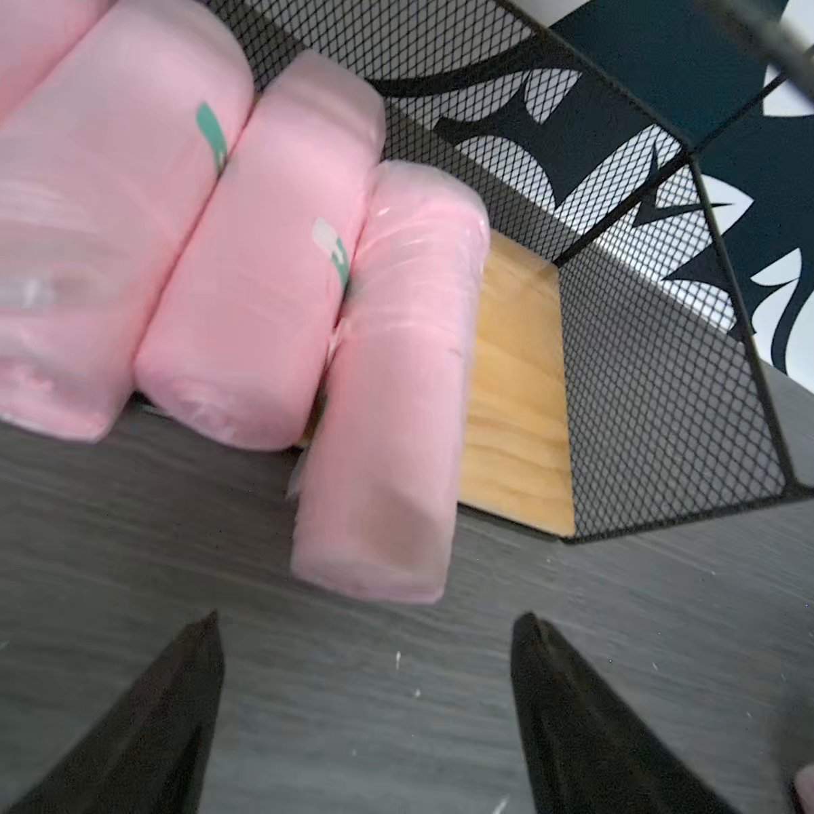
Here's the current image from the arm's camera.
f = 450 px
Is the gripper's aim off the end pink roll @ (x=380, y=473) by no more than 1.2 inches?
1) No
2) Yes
2

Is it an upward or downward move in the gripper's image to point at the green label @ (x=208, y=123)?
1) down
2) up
2

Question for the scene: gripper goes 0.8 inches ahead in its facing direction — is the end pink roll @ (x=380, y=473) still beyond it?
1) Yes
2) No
1

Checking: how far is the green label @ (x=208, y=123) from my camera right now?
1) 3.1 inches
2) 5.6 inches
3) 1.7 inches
2

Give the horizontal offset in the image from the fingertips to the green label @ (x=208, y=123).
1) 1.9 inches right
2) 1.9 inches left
2

